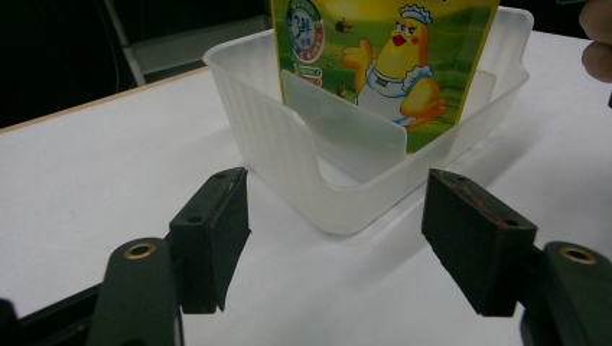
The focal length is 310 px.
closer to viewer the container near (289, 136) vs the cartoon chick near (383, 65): The container
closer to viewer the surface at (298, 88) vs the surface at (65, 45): The surface at (298, 88)
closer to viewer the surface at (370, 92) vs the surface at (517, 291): The surface at (517, 291)
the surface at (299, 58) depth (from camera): 23.4 cm
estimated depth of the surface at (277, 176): 21.7 cm
